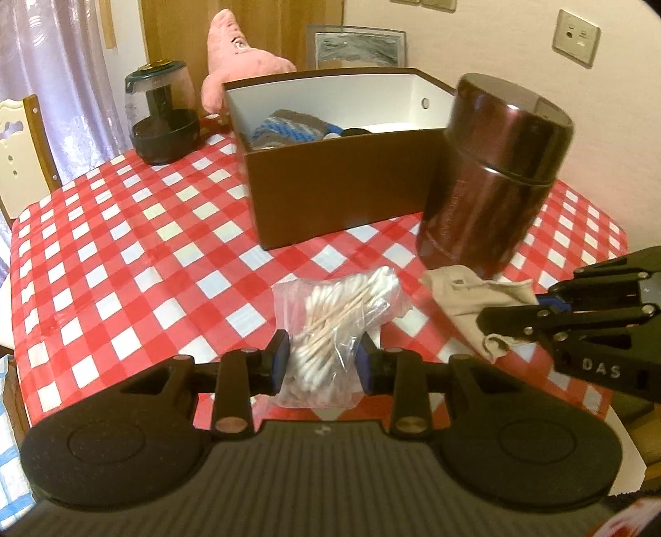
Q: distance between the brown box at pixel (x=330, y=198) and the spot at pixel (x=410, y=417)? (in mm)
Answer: 266
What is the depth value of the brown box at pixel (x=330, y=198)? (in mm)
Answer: 309
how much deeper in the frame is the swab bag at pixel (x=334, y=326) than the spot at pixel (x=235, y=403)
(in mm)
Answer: 82
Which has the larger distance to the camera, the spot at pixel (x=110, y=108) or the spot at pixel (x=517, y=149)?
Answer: spot at pixel (x=110, y=108)
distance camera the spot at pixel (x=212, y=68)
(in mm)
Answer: 461
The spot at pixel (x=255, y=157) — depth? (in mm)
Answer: 245
